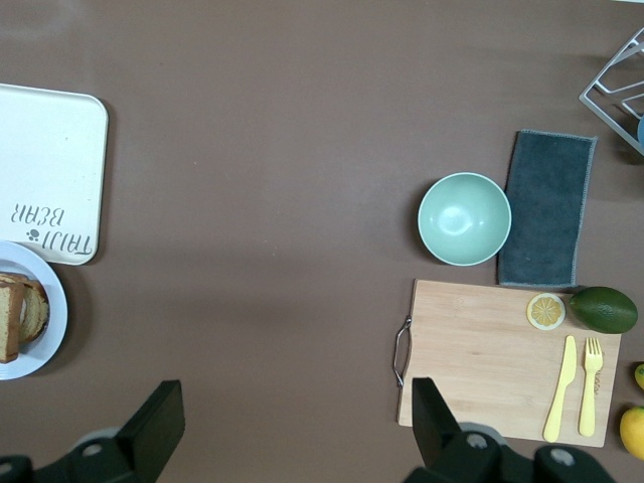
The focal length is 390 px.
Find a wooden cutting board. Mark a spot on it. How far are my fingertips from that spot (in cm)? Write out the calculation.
Where the fingertips would meet: at (298, 384), depth ≈ 16.4 cm
Wooden cutting board: at (493, 347), depth ≈ 60.2 cm
Forward = object depth - fingertip depth = 60.2 - 16.4 = 43.8 cm
Right of the fingertips ≈ 27.4 cm
Down from the fingertips ≈ 10.3 cm
Total distance = √(forward² + right² + down²) = √(43.8² + 27.4² + 10.3²) = 52.7 cm
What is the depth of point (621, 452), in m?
0.618
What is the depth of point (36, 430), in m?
0.637
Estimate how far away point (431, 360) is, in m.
0.604
